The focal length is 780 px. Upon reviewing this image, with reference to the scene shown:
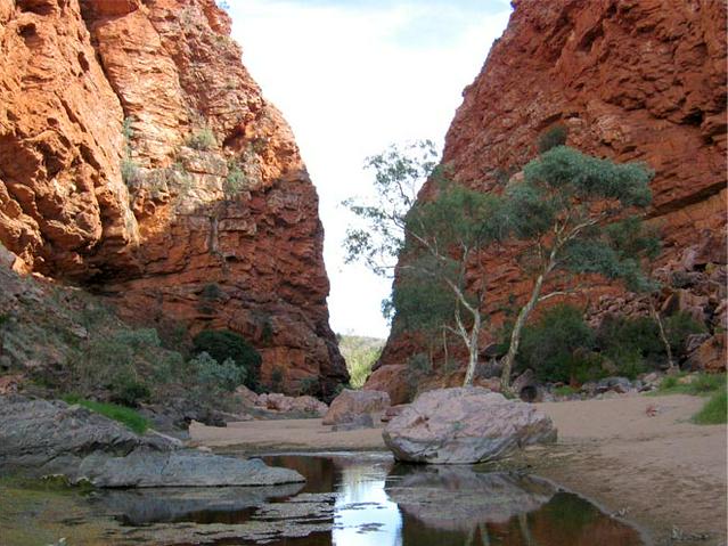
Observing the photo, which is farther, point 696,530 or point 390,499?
point 390,499

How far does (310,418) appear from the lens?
33186mm

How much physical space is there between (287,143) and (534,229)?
39586mm

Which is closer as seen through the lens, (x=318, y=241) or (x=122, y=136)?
(x=122, y=136)

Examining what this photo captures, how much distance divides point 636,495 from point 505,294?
3597 centimetres

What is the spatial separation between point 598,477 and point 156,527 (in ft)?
17.2

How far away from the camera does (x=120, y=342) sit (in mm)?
25807

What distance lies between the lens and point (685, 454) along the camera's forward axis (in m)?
9.20

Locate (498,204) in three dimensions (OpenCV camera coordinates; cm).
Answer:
(478, -243, 2778)

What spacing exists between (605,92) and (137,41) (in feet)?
106

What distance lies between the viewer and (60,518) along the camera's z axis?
746cm

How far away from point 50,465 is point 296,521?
4573mm

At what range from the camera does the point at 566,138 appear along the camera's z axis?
4379cm

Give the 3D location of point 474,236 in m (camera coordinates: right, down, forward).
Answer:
(4.00, -1.32, 28.33)

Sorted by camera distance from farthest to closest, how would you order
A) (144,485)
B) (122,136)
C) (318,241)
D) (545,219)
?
(318,241)
(122,136)
(545,219)
(144,485)

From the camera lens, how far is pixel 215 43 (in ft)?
201

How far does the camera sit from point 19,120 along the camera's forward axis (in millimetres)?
39144

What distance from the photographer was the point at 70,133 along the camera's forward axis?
140ft

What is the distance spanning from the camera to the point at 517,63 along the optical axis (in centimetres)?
5148

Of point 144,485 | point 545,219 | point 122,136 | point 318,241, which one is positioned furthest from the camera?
point 318,241

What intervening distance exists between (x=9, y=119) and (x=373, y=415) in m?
25.6

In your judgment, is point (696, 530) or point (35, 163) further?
point (35, 163)

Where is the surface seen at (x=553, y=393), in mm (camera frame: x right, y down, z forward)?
(6433, 4108, 26598)
